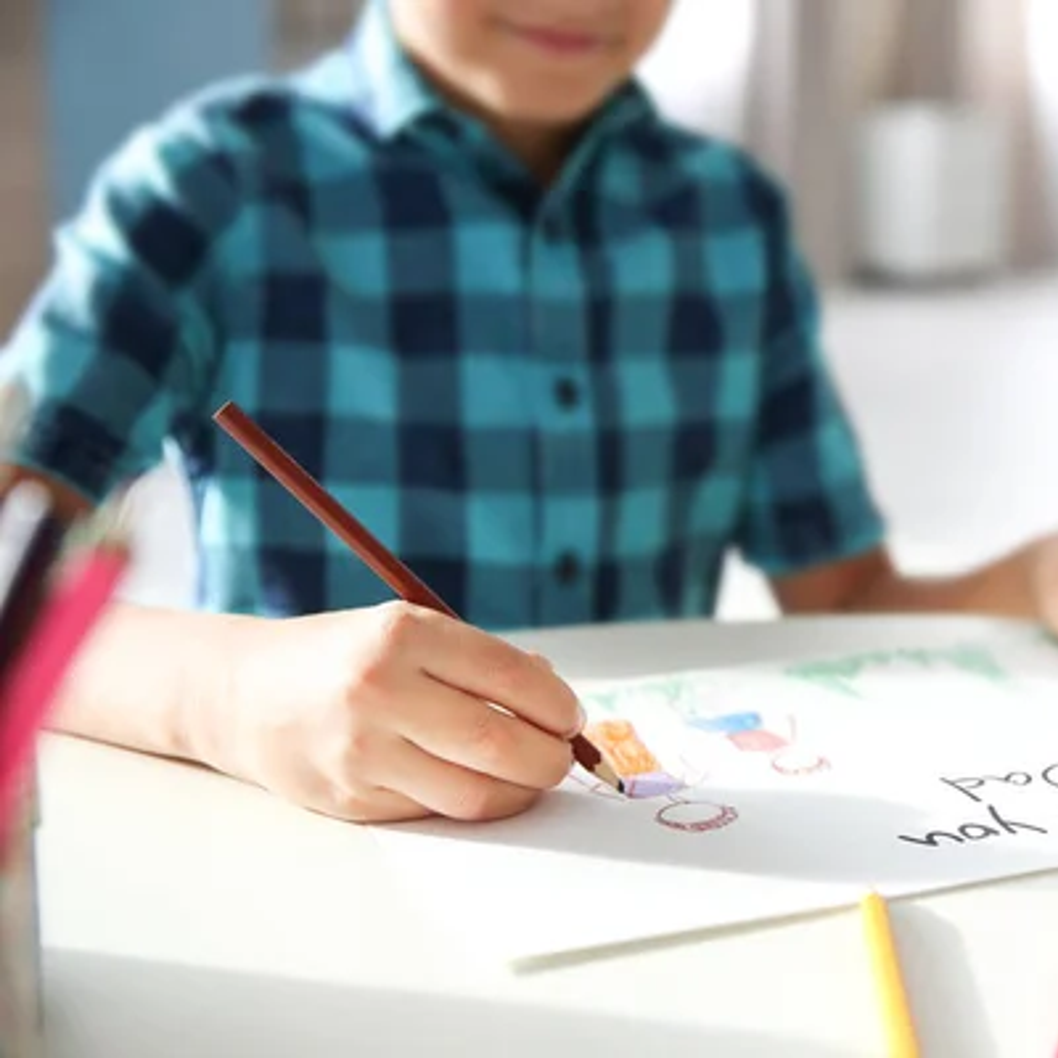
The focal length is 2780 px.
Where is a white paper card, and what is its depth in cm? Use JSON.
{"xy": [868, 792], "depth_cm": 75.7}
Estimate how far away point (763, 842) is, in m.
0.725
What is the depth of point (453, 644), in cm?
71.4
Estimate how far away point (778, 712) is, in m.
0.816
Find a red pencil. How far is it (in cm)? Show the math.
Location: (363, 543)
Opposite edges: (220, 411), (622, 786)
Size in the image = √((622 - 220)² + (786 - 411)²) = 550 px
Actual size ≈ 13.7 cm
Depth = focal length × actual size / size in the image = 2780 × 13.7 / 550 = 69.2 cm
